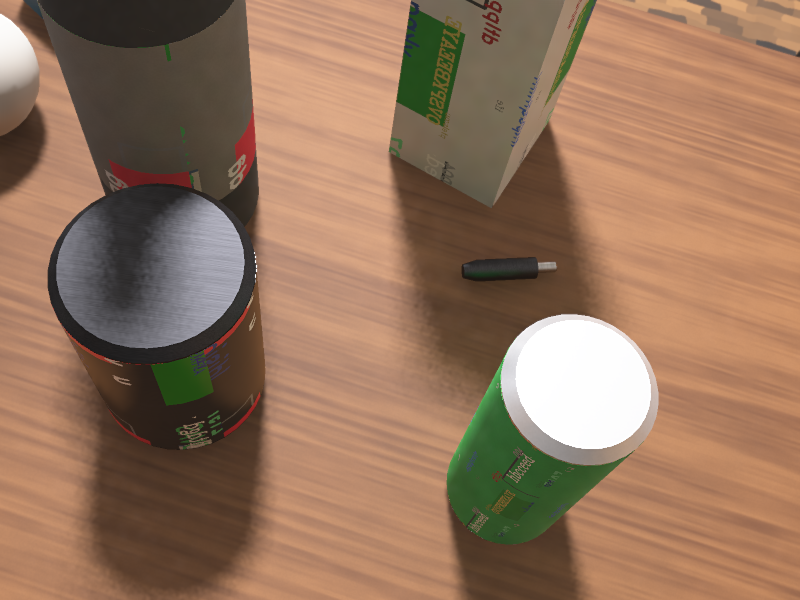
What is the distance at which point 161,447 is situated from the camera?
40.7 centimetres

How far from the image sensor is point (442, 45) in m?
0.406

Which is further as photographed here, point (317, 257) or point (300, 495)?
point (317, 257)

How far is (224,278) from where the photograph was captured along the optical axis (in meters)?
0.330

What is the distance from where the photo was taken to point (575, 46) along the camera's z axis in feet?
1.475

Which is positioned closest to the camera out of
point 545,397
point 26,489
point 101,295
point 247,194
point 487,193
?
point 545,397

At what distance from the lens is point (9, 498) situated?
0.396m

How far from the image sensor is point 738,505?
1.400ft

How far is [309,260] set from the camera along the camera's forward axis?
461 millimetres

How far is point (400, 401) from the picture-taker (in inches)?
17.05

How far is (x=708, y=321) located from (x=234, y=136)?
253 mm

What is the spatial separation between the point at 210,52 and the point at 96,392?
0.171 m

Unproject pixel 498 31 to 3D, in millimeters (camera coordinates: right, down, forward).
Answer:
(41, -112, 382)

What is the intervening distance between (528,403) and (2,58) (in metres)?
0.303

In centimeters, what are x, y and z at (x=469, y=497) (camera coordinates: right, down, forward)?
(2.9, 8.1, 37.7)

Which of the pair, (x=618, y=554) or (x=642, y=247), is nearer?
(x=618, y=554)

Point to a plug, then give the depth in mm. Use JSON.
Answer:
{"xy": [506, 269], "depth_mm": 458}

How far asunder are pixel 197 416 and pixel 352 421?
80 mm
